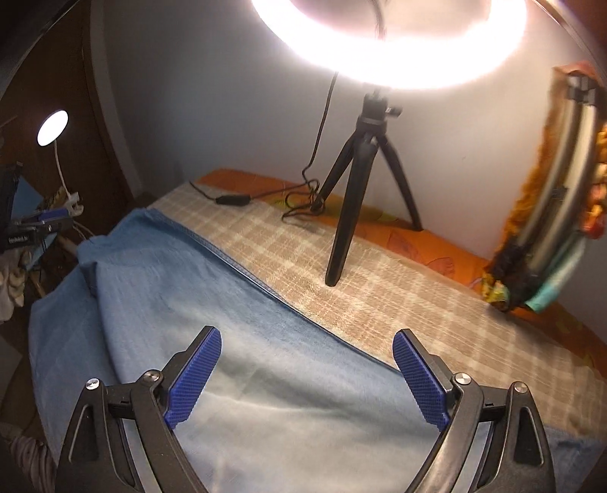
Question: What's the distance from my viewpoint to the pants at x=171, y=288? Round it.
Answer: 25 centimetres

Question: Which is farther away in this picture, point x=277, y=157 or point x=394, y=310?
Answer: point x=277, y=157

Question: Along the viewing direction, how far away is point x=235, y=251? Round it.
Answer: 31 centimetres

